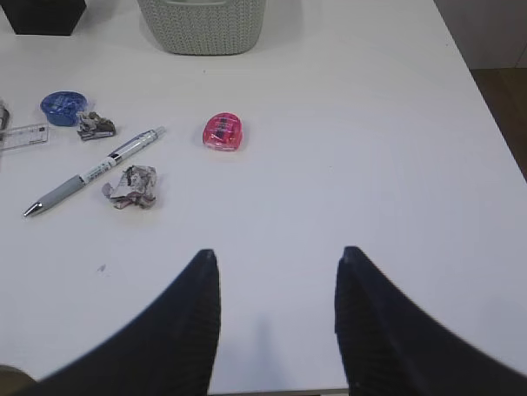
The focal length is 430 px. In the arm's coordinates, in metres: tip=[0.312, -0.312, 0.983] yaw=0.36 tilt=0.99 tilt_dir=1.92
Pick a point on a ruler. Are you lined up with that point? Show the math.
Ruler: at (30, 135)
Going straight down, the gripper lands at: (267, 371)
Offset right in the image ~ -0.234 m
Offset up in the image ~ 0.223 m
Image right, in the arm's axes = (cos(yaw), sin(yaw)) = (cos(0.36), sin(0.36)) = (0.936, 0.352)
Image up, in the arm's axes = (-sin(yaw), cos(yaw)) = (-0.352, 0.936)
Move = offset right * image right + offset up * image up = -0.234 * (0.936, 0.352) + 0.223 * (-0.352, 0.936) = (-0.298, 0.126) m
Goal = tip + move = (0.312, -0.312) + (-0.298, 0.126) = (0.014, -0.186) m
Distance to move = sqrt((-0.298)**2 + 0.126**2) = 0.324 m
Lined up (within 0.02 m)? 0.324 >= 0.02, so no
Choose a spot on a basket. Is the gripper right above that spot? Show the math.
Basket: at (202, 16)
Going straight down, the gripper lands at: (267, 371)
Offset right in the image ~ -0.069 m
Offset up in the image ~ 0.357 m
Image right, in the arm's axes = (cos(yaw), sin(yaw)) = (cos(0.36), sin(0.36)) = (0.936, 0.352)
Image up, in the arm's axes = (-sin(yaw), cos(yaw)) = (-0.352, 0.936)
Move = offset right * image right + offset up * image up = -0.069 * (0.936, 0.352) + 0.357 * (-0.352, 0.936) = (-0.190, 0.310) m
Goal = tip + move = (0.312, -0.312) + (-0.190, 0.310) = (0.122, -0.002) m
Distance to move = sqrt((-0.190)**2 + 0.310**2) = 0.364 m
Lined up (within 0.02 m)? 0.364 >= 0.02, so no
